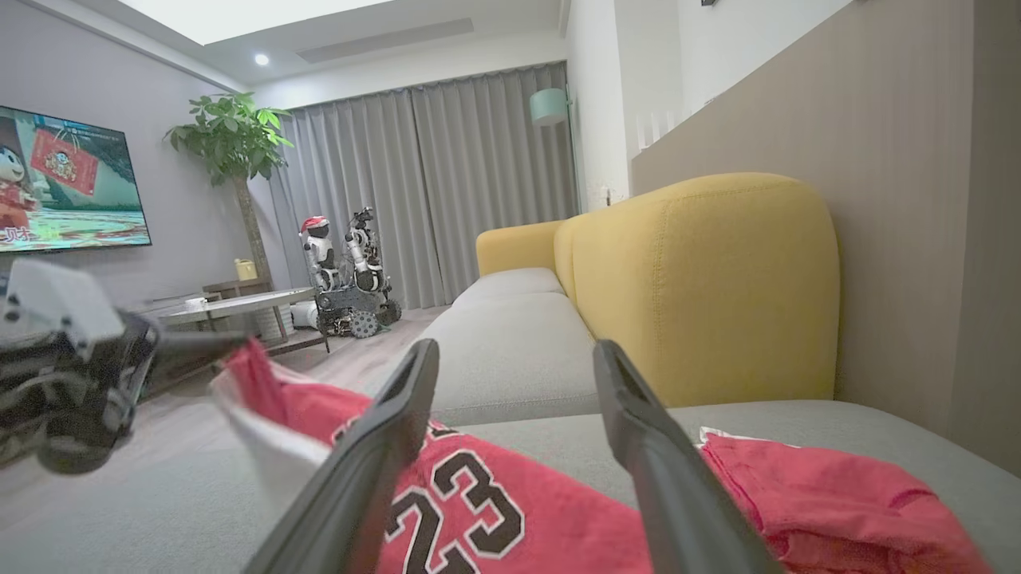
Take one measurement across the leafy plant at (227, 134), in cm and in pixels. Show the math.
Physical size: about 60.1 cm
Opposite edges: (222, 94), (233, 178)
Apparent size = sqrt((233 - 222)^2 + (178 - 94)^2) = 85 px
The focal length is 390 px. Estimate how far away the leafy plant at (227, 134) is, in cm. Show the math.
Distance from the camera = focal length * physical size / apparent size = 390 * 60.1 / 85 = 275.8 cm
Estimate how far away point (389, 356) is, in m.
2.35
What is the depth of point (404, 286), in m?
3.92
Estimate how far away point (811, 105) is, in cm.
62.9
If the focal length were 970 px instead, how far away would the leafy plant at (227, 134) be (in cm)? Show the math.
Distance from the camera = focal length * physical size / apparent size = 970 * 60.1 / 85 = 685.8 cm
